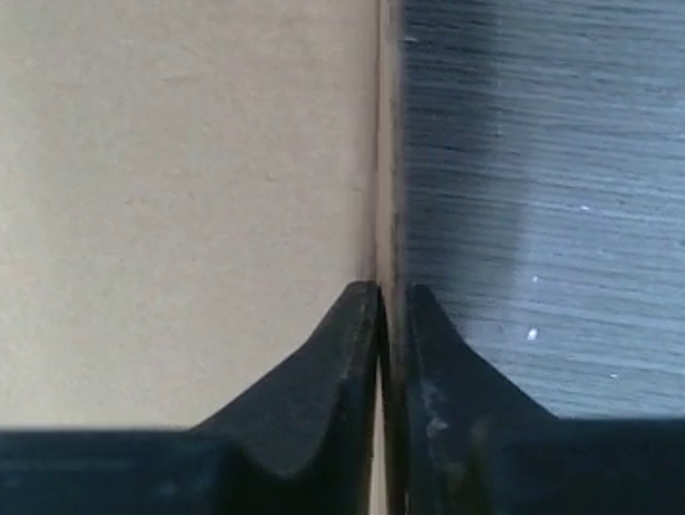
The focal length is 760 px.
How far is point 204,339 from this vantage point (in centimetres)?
24.8

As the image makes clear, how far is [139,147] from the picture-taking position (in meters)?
0.23

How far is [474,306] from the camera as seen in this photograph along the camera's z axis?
0.723ft

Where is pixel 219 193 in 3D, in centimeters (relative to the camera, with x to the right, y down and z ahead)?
(-3.6, -1.9, 22.6)

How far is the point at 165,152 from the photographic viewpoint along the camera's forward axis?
0.22 metres

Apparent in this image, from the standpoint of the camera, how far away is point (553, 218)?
20.3cm

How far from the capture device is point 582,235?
20.2cm

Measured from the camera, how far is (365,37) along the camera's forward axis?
0.644 feet

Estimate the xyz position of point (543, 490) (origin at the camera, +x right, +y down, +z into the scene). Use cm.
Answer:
(0.9, 1.0, 3.3)

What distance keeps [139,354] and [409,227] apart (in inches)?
4.09

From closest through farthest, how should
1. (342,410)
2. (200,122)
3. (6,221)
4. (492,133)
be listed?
(342,410)
(492,133)
(200,122)
(6,221)

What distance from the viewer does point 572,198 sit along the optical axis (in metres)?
0.20

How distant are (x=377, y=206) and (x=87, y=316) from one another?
0.11 meters

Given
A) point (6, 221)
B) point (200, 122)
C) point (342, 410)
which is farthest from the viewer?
point (6, 221)

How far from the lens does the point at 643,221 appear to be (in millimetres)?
196

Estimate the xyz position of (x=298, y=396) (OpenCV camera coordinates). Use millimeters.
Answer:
(-5, 16, 90)

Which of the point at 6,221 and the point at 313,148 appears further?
the point at 6,221

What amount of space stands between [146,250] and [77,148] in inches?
1.46

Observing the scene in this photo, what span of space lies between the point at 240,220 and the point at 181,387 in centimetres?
6.6

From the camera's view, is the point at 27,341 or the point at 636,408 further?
the point at 27,341

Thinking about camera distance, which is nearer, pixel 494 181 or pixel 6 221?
pixel 494 181

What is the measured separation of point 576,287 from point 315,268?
7.6 cm

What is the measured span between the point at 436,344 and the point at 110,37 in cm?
15.1
